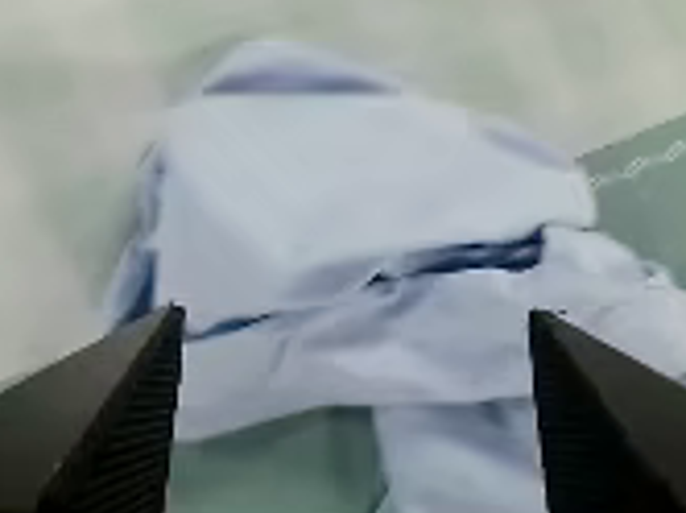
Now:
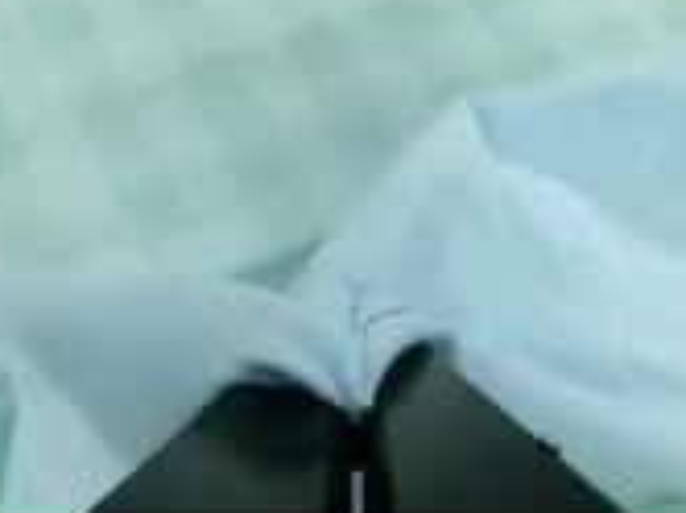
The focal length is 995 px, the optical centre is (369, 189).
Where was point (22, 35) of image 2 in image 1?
out of view
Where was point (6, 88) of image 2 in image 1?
out of view
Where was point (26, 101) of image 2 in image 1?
out of view
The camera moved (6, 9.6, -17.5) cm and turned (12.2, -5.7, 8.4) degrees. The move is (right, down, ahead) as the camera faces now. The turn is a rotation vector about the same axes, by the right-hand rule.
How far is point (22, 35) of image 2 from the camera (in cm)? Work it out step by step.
In image 1: out of view, so can't triangulate
Depth by eye ~ 65.9 cm
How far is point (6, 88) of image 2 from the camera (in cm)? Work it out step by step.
In image 1: out of view, so can't triangulate
Depth by eye ~ 64.0 cm
